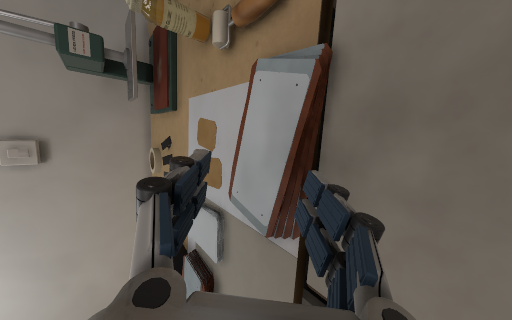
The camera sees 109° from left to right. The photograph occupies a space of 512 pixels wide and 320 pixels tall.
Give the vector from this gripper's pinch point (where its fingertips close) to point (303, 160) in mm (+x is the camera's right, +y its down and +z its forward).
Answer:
(60, -27, 88)

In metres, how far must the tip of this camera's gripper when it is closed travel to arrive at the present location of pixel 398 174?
0.13

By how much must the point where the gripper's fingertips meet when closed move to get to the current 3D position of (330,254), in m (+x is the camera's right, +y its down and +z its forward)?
(0.044, 0.028, -0.039)

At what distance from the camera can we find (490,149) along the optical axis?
12.9 cm

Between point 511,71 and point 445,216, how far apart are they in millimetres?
108

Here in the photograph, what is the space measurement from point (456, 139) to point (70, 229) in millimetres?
1171

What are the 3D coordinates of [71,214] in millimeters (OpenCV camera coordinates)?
(-772, 228, 773)

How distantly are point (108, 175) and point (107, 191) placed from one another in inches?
2.92

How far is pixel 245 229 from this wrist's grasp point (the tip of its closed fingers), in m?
0.23

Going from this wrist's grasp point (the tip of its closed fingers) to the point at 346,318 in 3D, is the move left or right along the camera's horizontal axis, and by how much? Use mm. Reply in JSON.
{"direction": "right", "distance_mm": 24}

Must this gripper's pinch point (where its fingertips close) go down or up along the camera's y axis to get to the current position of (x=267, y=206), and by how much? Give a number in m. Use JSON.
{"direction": "down", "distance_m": 0.042}

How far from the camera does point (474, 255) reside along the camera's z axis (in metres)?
0.14

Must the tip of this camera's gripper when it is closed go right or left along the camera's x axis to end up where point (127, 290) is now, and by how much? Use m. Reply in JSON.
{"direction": "left", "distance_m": 0.029}

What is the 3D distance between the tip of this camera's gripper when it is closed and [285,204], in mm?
124

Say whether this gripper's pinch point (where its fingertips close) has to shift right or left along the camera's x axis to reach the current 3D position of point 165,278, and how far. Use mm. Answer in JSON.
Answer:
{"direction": "left", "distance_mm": 23}

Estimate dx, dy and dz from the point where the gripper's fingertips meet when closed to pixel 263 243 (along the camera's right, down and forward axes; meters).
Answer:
(0.013, 0.112, 0.162)

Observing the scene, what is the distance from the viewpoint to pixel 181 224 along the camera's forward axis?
10.5 cm

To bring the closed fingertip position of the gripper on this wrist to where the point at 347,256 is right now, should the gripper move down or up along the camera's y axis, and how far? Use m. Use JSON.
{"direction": "down", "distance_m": 0.020}

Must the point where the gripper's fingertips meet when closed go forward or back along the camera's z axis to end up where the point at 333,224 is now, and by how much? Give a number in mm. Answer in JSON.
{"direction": "back", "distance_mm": 41}

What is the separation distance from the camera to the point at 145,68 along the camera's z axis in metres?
0.70
